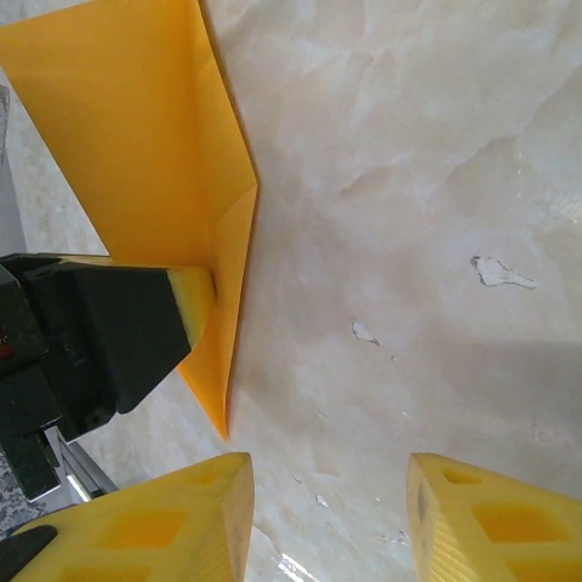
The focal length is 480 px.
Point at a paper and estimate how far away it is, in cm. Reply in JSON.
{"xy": [118, 84], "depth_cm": 18.4}
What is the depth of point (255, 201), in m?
0.186
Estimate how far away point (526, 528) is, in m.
0.072
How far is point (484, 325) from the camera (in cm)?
11.9
